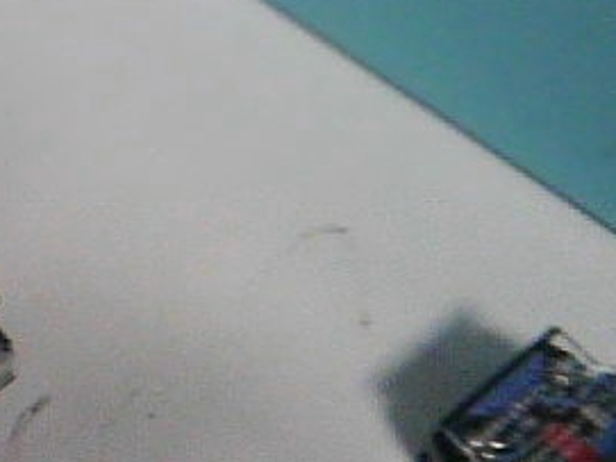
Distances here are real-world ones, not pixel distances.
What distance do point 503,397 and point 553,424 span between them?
0.038ft

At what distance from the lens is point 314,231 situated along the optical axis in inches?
11.07

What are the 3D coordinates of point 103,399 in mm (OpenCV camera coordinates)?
(-48, 40, 261)

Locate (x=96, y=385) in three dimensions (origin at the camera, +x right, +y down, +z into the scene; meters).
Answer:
(-0.050, 0.037, 0.262)

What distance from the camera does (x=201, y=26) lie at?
0.979ft

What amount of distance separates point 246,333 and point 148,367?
2.5 centimetres

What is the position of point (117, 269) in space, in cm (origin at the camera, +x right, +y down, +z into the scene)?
(-4.7, 0.9, 27.2)

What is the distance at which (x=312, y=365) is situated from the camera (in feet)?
0.885

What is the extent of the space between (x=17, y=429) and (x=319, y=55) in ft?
0.404

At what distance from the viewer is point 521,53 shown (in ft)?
0.886

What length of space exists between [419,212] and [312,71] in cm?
4.6

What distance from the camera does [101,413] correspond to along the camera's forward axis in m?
0.260

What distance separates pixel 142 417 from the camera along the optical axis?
26.1 cm

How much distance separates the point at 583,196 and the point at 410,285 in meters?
0.047

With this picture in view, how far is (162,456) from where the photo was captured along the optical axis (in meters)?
0.259

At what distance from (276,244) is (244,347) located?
0.027m

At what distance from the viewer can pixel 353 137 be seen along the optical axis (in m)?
0.291

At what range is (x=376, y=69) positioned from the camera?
0.998ft
